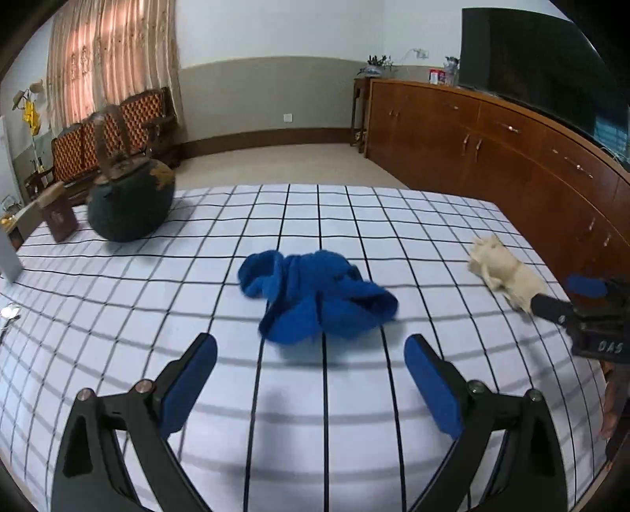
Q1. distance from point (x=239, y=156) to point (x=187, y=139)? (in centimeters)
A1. They're about 62.1 cm apart.

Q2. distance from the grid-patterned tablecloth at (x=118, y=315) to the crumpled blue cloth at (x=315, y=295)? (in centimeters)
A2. They're about 19.4 cm apart.

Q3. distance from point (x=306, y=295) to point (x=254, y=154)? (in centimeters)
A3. They're about 226.1 cm apart.

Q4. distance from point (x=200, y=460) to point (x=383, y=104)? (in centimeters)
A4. They're about 208.2 cm apart.

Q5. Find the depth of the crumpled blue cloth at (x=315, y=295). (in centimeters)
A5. Roughly 15.0 cm.

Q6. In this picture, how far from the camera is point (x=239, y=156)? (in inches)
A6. Roughly 80.0 in from the viewpoint.

